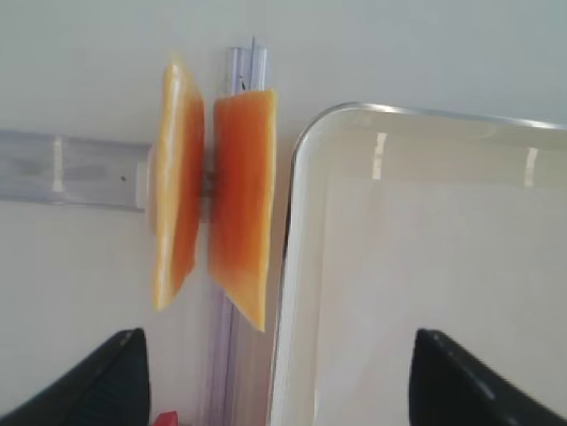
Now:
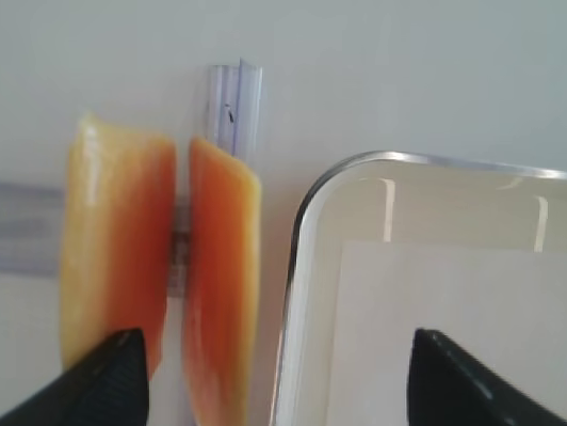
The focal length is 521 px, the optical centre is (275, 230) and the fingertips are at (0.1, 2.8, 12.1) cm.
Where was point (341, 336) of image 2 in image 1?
[331, 254]
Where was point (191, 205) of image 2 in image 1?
[215, 150]
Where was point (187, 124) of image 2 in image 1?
[211, 90]
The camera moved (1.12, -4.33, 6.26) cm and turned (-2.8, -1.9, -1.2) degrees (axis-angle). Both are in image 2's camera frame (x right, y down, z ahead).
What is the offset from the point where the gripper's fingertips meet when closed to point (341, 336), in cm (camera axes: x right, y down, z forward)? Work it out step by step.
In image 1: (331, 254)
Lens distortion: small
Corrected for the turn = (331, 254) rotated by (2.8, 1.9, 1.2) degrees = (348, 230)
Parallax in y = 230 − 336 = -106 px
Pixels from centre = 230 − 230 = 0 px
Depth = (focal length × move down − pixels from centre × move ahead) / parallax = (521 × (-4.33) − 0 × 6.26) / (-106) = (-2255.93 − 0) / (-106) = -2255.93 / (-106) = 21.3 cm
Right of the camera = (x − centre x) × depth / focal length = (341 − 275) × 21.3 / 521 = 2.7 cm
Down from the camera = (y − centre y) × depth / focal length = (336 − 230) × 21.3 / 521 = 4.3 cm
Offset = (right, down, depth) − fingertips = (2.7, 4.3, 21.3) − (0.1, 2.8, 12.1) = (2.6, 1.5, 9.2) cm
Would closing now pinch that exact spot? no
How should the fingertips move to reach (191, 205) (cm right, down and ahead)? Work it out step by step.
In image 1: (215, 150)
Lens distortion: small
Corrected for the turn = (215, 150) rotated by (2.8, 1.9, 1.2) degrees = (234, 123)
Parallax in y = 123 − 205 = -82 px
Pixels from centre = 123 − 230 = -107 px
Depth = (focal length × move down − pixels from centre × move ahead) / parallax = (521 × (-4.33) − (-107) × 6.26) / (-82) = (-2255.93 − (-669.82)) / (-82) = -1586.11 / (-82) = 19.3 cm
Right of the camera = (x − centre x) × depth / focal length = (191 − 275) × 19.3 / 521 = -3.1 cm
Down from the camera = (y − centre y) × depth / focal length = (205 − 230) × 19.3 / 521 = -0.9 cm
Offset = (right, down, depth) − fingertips = (-3.1, -0.9, 19.3) − (0.1, 2.8, 12.1) = (-3.2, -3.7, 7.2) cm
Would closing now pinch that exact spot? no
